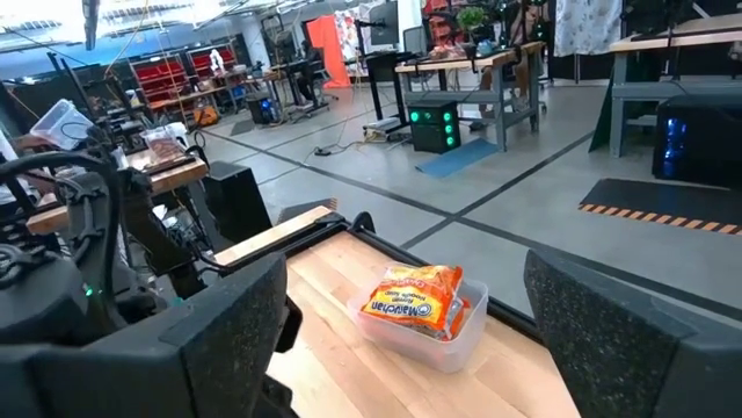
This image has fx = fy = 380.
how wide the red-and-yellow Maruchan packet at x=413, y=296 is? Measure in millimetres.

About 118 mm.

